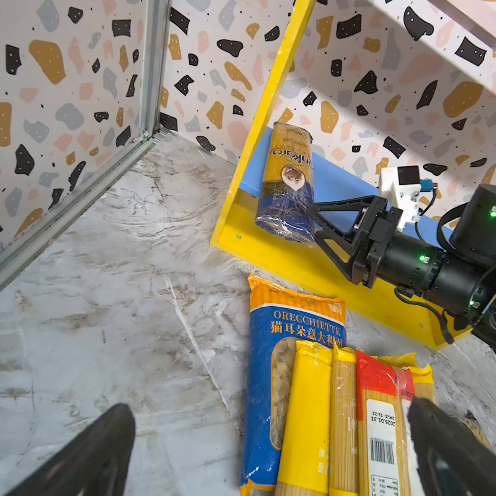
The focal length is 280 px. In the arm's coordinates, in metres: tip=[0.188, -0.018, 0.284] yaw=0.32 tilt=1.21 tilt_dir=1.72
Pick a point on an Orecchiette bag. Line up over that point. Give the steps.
Orecchiette bag: at (290, 315)
Where the gripper would land: (161, 487)
Gap right in the picture ≈ 0.131 m
Gap up in the picture ≈ 0.184 m
Picture right, in the arm's axes = (cos(yaw), sin(yaw)) = (cos(0.32), sin(0.32)) = (0.949, 0.315)
Picture up, in the arm's axes = (-sin(yaw), cos(yaw)) = (-0.315, 0.949)
Move = gap right × picture right + gap up × picture up = 0.131 × (0.949, 0.315) + 0.184 × (-0.315, 0.949) = (0.066, 0.216) m
New position = tip + move = (0.188, -0.018) + (0.066, 0.216) = (0.254, 0.198) m
Distance to move = √(0.066² + 0.216²) = 0.226 m
Lined up already (within 0.02 m)? 0.226 ≥ 0.02, so no
